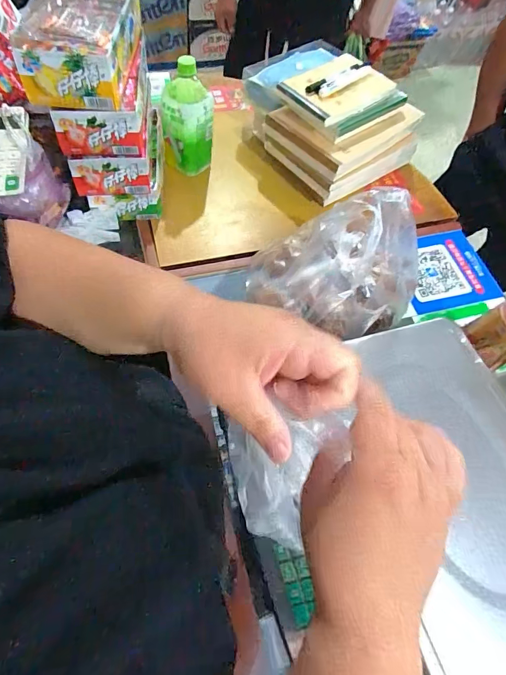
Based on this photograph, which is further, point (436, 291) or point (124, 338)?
point (436, 291)

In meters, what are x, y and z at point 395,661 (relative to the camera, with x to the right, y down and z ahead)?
(0.073, 0.169, 0.246)

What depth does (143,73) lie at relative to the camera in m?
0.580

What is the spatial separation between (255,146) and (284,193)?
151 mm

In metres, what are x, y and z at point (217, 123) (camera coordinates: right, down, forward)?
(-0.083, -0.497, 0.849)

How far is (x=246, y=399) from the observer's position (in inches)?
9.77

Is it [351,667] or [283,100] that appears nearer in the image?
[351,667]

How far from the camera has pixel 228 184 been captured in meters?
0.777

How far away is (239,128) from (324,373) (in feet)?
2.608

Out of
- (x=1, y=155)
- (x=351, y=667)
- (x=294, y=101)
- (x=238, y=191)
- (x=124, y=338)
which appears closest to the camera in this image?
(x=351, y=667)

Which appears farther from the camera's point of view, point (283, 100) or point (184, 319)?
point (283, 100)

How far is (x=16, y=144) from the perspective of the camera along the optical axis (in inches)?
20.38

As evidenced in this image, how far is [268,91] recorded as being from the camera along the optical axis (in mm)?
725

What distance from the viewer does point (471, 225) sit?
3.897 ft

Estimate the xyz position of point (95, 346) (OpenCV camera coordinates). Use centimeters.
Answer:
(-13.1, 0.6, 32.0)

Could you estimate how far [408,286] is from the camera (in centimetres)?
64.3

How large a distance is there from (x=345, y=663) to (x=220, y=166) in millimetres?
773

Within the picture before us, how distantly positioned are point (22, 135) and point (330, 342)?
0.574 m

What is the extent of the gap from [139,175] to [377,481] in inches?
21.60

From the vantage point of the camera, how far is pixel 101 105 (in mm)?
487

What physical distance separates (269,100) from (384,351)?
54.3cm

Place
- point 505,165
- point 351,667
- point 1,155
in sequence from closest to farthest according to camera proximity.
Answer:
1. point 351,667
2. point 1,155
3. point 505,165

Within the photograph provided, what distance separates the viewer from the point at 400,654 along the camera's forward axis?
9.73 inches
